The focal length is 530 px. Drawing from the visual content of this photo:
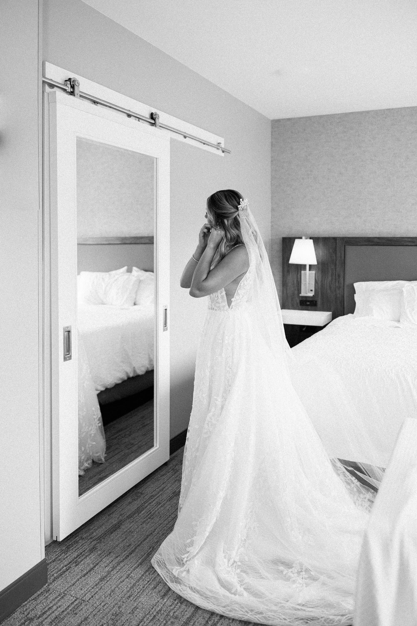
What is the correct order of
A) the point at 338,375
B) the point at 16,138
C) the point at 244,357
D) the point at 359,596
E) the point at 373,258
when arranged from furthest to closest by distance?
the point at 373,258 > the point at 338,375 > the point at 244,357 > the point at 16,138 > the point at 359,596

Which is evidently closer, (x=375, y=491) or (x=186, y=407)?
(x=375, y=491)

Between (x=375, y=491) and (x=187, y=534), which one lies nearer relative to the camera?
(x=187, y=534)

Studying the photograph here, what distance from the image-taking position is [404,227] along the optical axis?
498 cm

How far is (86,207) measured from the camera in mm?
2650

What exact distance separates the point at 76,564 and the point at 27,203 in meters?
1.60

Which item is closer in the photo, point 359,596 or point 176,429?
point 359,596

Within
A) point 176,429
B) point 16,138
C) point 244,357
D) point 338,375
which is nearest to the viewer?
point 16,138

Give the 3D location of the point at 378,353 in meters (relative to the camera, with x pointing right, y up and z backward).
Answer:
(1.09, -0.26, -3.41)

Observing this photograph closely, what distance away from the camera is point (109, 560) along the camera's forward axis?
2.44 meters

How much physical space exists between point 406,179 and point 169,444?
3244mm

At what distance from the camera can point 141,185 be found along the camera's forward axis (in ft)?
10.2

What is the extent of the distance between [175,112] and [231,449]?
2.33m

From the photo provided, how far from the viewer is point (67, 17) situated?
260cm

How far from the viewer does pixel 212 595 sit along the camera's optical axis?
2109 mm

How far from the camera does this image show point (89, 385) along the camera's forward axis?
2.79m

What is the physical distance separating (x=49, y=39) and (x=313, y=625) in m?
2.72

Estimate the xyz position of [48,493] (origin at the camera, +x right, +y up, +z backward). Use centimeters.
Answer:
(-76, -86, -253)

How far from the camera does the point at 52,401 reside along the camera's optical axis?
2.51m

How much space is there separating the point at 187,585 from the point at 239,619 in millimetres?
259

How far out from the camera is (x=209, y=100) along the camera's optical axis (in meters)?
4.09

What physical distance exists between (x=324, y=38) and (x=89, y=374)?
2441mm

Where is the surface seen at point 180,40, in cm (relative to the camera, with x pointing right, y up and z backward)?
(-17, 167, -326)
